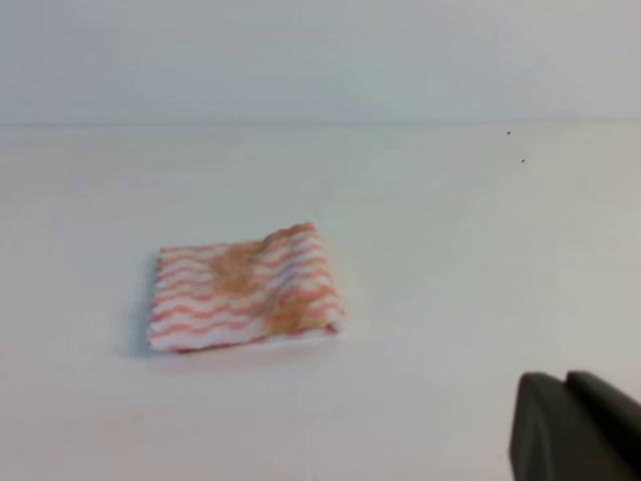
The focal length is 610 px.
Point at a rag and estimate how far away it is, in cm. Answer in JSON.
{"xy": [245, 288], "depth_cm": 36.7}
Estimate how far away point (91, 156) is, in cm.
50.4
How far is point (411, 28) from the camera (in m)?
0.555
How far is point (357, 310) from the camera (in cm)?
36.7
